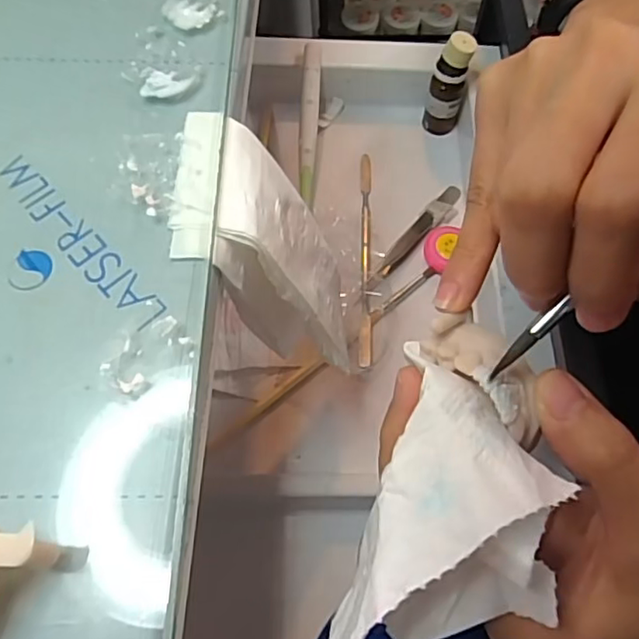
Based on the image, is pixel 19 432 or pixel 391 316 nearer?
pixel 19 432

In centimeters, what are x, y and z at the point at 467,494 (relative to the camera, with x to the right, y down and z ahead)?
(3.6, 4.2, 14.6)

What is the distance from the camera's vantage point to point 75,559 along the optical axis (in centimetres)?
14.9

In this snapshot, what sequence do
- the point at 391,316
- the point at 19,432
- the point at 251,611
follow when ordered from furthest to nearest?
1. the point at 391,316
2. the point at 251,611
3. the point at 19,432

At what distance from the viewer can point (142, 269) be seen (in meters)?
0.180

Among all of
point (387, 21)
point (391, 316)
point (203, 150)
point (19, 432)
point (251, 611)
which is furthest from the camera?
point (387, 21)

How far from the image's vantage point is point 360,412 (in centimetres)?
34.4

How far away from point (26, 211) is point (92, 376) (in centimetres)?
6.1

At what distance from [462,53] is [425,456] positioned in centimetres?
29.2

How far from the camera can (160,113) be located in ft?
0.669

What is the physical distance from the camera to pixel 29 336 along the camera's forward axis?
0.173 metres

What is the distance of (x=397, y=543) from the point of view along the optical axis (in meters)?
0.147

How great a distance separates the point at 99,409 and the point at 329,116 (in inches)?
12.74

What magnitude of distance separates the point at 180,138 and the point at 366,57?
0.261 metres

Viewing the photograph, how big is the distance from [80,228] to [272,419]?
7.08 inches

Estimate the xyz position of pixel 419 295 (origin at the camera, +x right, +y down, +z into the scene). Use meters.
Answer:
(0.063, -0.016, 0.369)

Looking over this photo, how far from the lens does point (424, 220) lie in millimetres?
384

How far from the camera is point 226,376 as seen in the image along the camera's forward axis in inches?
13.64

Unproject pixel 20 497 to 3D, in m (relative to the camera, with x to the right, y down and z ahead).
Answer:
(-0.072, 0.042, 0.155)

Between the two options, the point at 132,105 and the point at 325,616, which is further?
the point at 325,616

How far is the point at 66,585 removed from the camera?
0.481ft

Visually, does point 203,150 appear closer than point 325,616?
Yes
